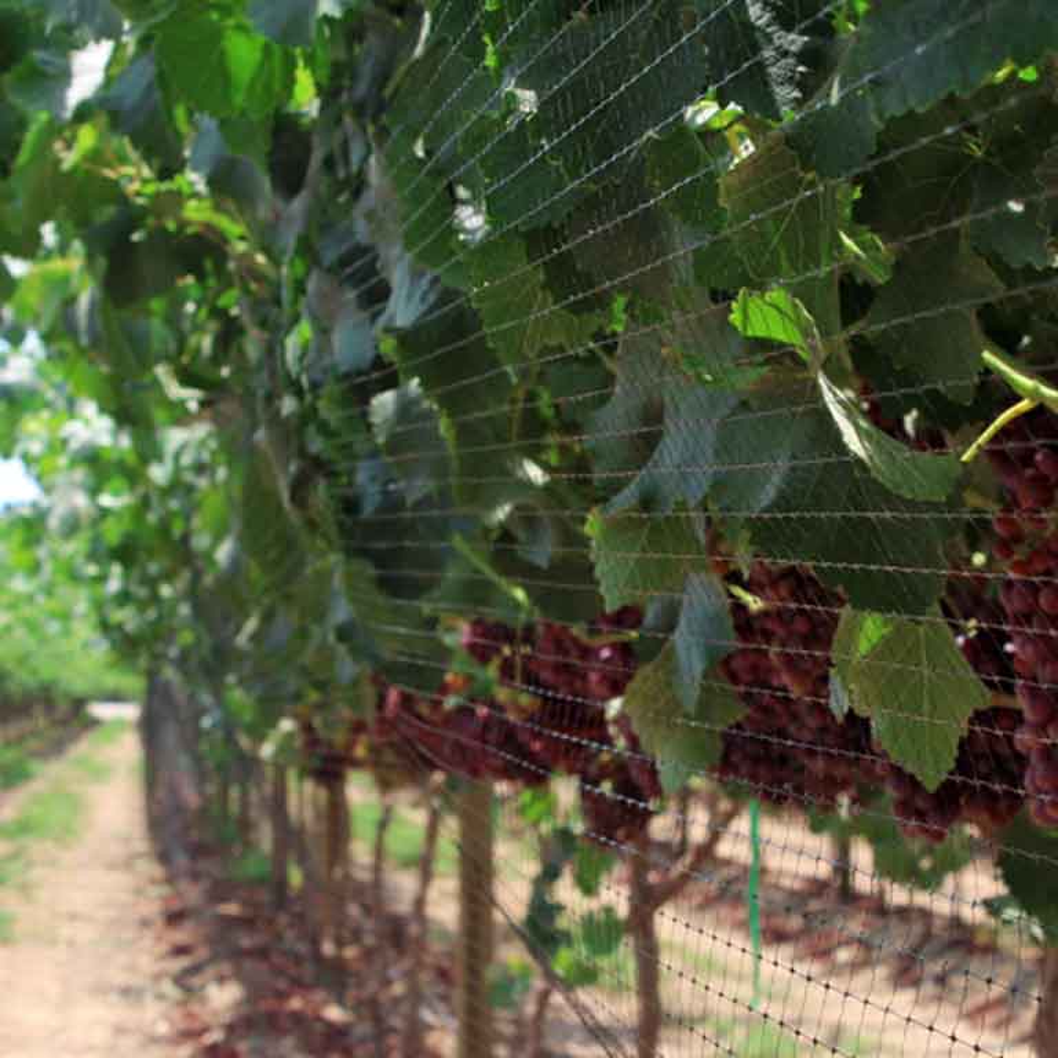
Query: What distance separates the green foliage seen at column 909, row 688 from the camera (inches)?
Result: 60.4in
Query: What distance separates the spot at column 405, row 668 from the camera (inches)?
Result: 92.2in
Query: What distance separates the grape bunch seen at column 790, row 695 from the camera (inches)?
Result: 67.2in
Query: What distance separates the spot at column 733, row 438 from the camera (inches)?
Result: 57.3in
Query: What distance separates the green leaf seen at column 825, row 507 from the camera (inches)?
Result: 54.9in
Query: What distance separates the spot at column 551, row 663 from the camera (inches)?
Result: 86.3in
